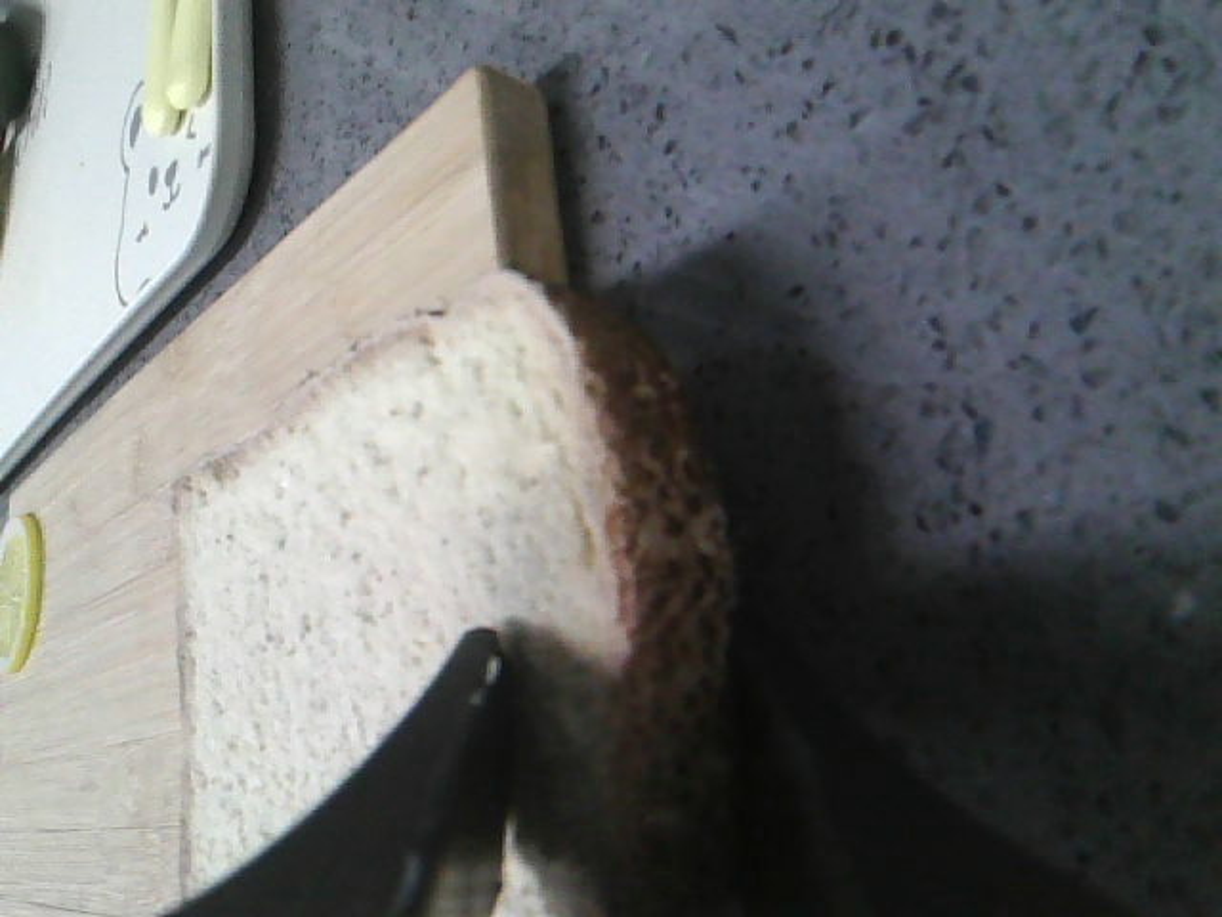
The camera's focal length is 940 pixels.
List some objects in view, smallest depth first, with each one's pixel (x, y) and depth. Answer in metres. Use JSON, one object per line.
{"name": "bread slice", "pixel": [514, 457], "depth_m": 0.119}
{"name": "wooden cutting board", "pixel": [92, 738], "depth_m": 0.278}
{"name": "white cutting board", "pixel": [107, 220], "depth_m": 0.377}

